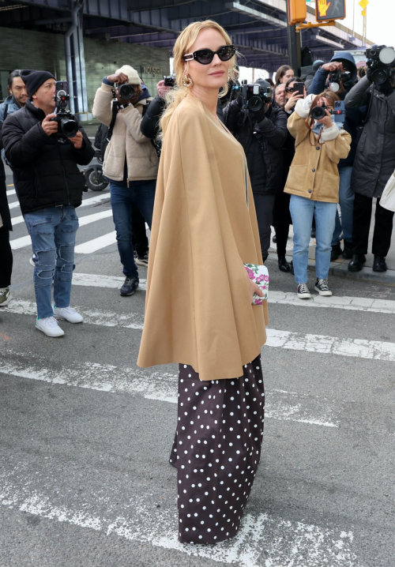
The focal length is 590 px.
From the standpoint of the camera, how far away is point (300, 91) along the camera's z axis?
6.21m

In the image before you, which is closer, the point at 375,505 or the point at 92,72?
the point at 375,505

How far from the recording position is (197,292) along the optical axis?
2.32 meters

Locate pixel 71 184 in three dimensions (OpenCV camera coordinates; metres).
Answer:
(-1.06, -0.83, 4.99)

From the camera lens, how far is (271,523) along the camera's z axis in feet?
8.98

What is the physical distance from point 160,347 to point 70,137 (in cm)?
284

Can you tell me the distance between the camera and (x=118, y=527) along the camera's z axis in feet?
8.96

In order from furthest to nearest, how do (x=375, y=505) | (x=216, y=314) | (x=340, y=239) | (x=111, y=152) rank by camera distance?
(x=340, y=239) → (x=111, y=152) → (x=375, y=505) → (x=216, y=314)

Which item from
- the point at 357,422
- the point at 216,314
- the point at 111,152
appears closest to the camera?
the point at 216,314

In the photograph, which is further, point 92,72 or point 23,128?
point 92,72

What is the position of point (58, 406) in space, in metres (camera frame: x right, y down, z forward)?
(-0.92, 0.82, 3.96)

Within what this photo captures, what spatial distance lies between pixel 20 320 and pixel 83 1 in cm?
2677

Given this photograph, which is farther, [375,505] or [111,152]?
[111,152]

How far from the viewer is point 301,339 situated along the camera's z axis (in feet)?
16.5

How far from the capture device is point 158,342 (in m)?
2.52

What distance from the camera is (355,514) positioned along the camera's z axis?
2787 millimetres

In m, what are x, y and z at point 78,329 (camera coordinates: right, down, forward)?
(-1.07, 0.42, 5.36)

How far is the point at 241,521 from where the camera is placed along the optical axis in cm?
277

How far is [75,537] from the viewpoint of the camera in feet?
8.80

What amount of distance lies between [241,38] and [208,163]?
4558cm

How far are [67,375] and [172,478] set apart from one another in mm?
1602

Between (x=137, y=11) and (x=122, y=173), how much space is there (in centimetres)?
2874

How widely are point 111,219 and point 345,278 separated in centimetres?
504
